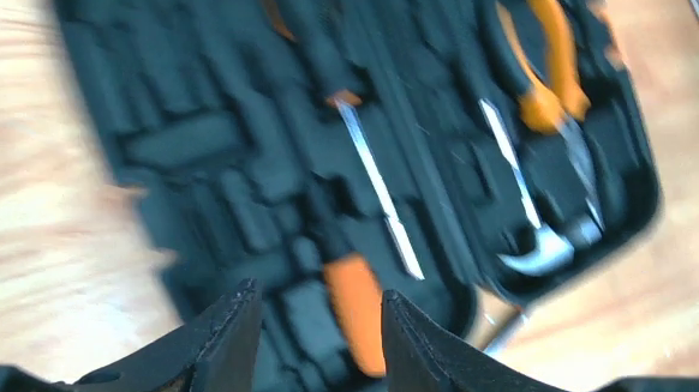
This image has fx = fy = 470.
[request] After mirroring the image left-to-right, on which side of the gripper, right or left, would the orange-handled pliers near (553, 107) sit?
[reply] left
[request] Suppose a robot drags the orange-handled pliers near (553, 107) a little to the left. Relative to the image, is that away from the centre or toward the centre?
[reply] toward the centre
